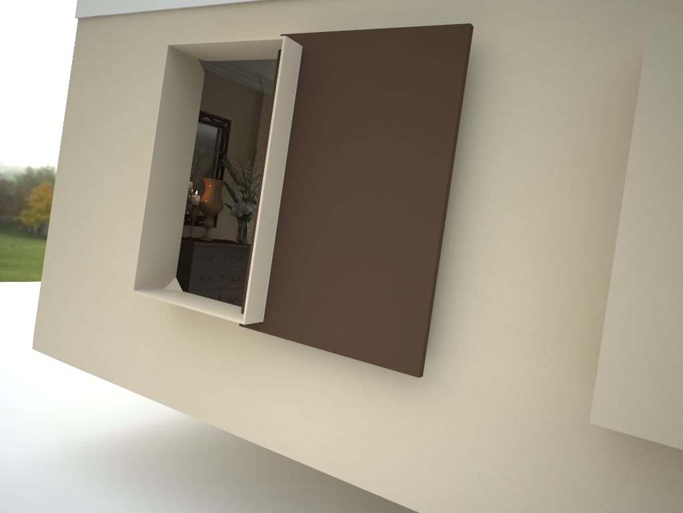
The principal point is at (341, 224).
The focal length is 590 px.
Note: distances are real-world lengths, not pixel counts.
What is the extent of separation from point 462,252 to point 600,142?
0.69m

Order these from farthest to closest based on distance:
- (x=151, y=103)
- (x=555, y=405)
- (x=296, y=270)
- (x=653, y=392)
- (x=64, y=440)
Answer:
(x=64, y=440), (x=151, y=103), (x=296, y=270), (x=555, y=405), (x=653, y=392)

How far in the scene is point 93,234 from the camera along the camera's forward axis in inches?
151

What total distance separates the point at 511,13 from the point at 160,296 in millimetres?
2188

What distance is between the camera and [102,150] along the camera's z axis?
12.6 feet

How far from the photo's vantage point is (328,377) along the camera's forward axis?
2.82 m

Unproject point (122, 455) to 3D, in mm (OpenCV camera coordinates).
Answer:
(-1585, 1669, 4272)

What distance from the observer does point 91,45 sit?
3982 millimetres

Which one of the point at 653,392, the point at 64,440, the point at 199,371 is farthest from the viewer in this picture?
the point at 64,440

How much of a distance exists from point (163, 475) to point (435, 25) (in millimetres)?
3396

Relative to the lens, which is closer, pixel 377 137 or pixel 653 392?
pixel 653 392

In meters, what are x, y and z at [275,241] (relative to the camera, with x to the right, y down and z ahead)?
(-0.32, 0.08, 2.88)

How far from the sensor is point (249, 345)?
3088 millimetres

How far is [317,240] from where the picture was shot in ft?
9.03

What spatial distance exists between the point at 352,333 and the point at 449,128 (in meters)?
0.98

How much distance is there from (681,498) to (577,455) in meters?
0.35

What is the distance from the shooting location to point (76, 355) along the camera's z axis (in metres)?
3.84

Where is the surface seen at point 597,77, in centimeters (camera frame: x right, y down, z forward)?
(99, -57, 228)

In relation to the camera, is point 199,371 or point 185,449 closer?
point 199,371

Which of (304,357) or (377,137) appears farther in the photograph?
(304,357)

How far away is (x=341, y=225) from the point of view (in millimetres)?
2688

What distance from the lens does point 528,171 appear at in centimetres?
239

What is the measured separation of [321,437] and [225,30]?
2.24 metres
